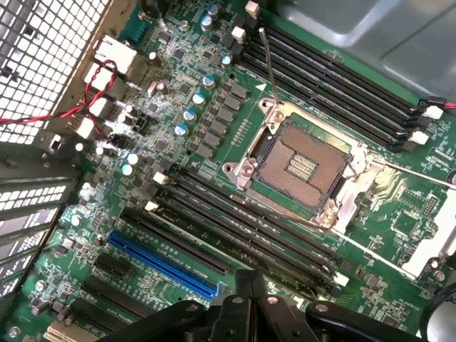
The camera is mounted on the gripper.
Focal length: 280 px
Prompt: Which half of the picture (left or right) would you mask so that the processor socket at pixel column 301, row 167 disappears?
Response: Right

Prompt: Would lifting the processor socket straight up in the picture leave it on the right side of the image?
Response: Yes

